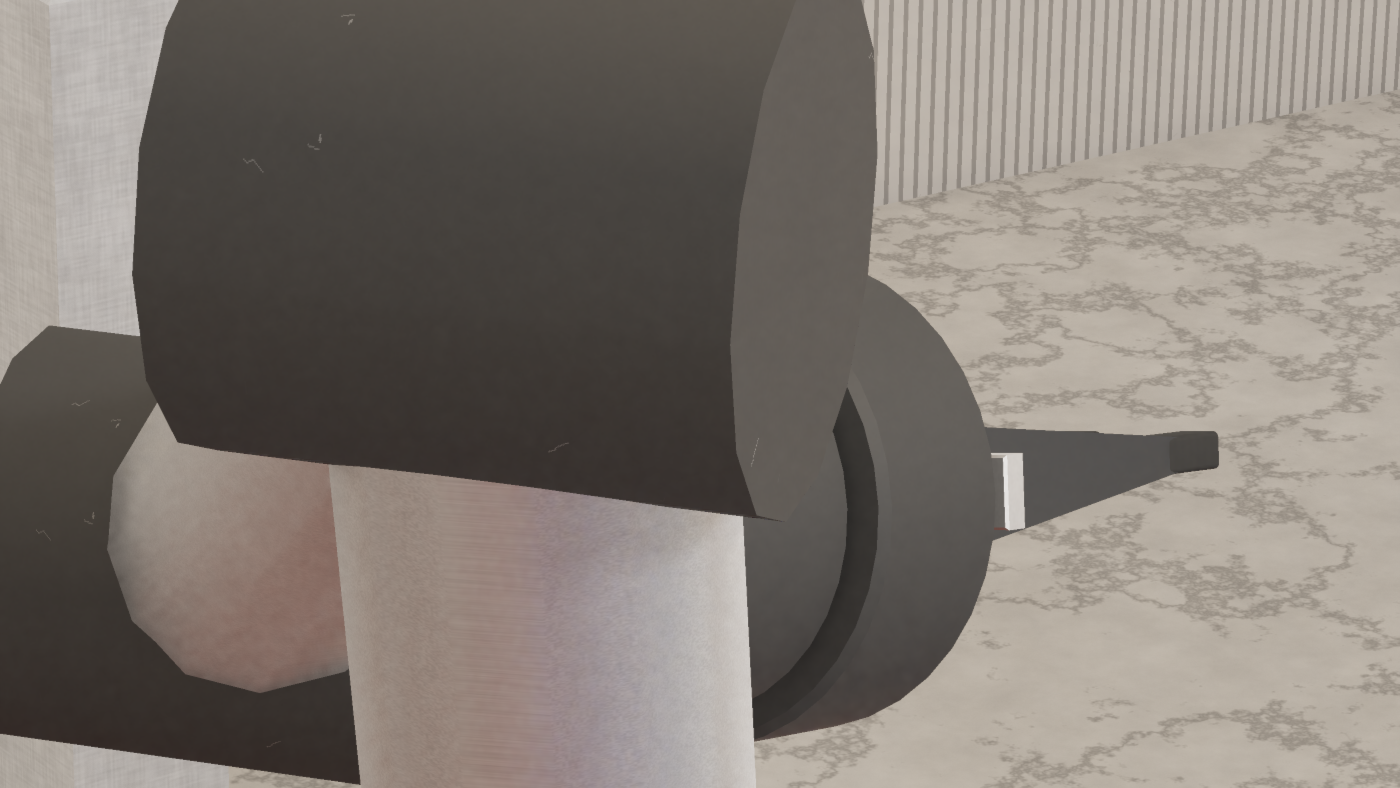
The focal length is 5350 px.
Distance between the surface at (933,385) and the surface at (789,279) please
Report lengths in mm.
304 millimeters.
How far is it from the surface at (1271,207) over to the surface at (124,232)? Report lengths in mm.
2117 millimeters.
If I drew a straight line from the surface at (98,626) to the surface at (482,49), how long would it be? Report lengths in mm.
221 millimeters.
